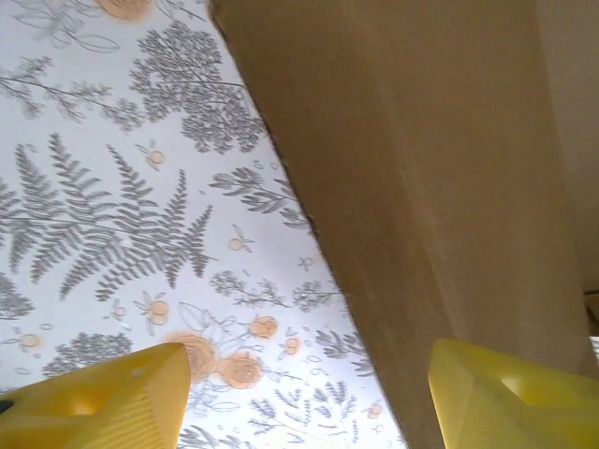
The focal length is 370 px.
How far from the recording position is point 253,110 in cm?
22.7

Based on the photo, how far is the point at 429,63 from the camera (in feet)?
0.700

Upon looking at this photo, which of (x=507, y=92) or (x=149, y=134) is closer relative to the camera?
(x=149, y=134)

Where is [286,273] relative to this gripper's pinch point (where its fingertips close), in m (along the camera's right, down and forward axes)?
(-0.013, 0.000, 0.163)

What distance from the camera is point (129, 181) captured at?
0.222m

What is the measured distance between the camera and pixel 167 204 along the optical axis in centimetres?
22.9

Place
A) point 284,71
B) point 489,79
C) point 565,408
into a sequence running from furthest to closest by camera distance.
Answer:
point 489,79, point 284,71, point 565,408

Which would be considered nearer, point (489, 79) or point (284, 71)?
point (284, 71)

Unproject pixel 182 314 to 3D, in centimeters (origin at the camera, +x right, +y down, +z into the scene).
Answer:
(-8.2, 6.1, 24.8)

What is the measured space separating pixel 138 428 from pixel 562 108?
317mm

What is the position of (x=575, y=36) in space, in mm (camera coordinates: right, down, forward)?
(187, -130, 248)

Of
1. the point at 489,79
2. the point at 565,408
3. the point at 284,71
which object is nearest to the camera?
the point at 565,408

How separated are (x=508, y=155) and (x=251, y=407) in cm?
26.1

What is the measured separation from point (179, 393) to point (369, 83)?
7.08 inches

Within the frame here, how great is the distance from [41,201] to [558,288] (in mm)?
368

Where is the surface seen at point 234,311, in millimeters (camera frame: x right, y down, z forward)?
(-48, 60, 255)

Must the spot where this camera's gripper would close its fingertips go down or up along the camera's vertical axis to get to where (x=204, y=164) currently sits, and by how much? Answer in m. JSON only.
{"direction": "up", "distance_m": 0.073}

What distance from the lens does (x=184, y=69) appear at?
0.214 metres

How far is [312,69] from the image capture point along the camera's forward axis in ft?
0.676

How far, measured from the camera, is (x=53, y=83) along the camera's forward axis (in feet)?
0.661

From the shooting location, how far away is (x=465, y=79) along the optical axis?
224 millimetres

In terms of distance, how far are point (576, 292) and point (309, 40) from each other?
0.939ft

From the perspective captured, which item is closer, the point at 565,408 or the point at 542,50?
the point at 565,408

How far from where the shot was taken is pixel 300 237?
9.95 inches

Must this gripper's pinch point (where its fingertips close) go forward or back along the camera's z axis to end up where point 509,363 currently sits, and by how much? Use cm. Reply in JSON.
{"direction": "back", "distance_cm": 1.8}

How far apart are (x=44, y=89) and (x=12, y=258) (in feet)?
0.336

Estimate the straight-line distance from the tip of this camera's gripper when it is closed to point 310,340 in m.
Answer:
0.187
